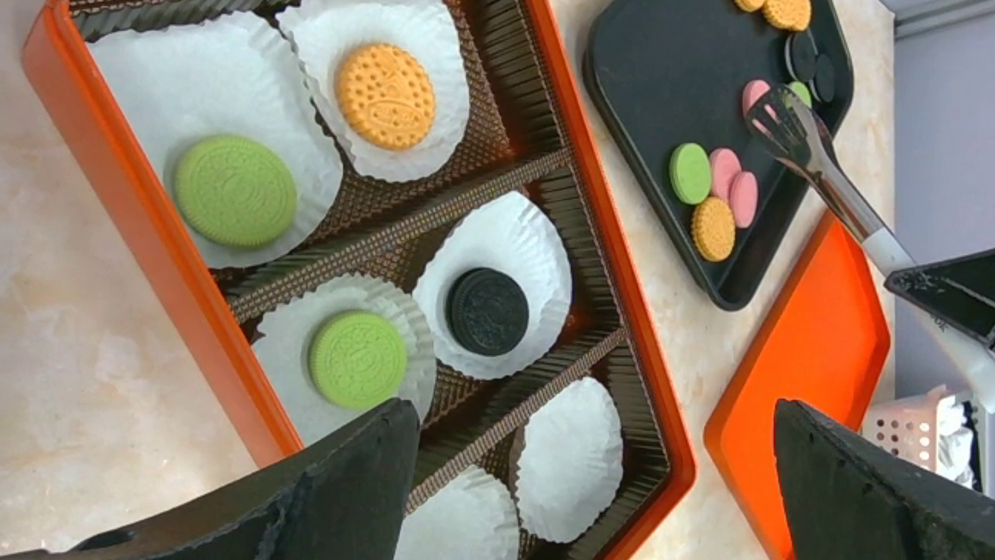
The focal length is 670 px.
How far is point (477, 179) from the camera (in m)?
0.33
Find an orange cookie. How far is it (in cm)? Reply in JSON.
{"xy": [383, 85], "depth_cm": 30.4}
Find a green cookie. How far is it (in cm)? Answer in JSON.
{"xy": [234, 185], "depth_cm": 25.9}
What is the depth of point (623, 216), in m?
0.45
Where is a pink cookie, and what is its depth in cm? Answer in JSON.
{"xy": [723, 162], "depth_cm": 52.1}
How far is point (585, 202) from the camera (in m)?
0.36
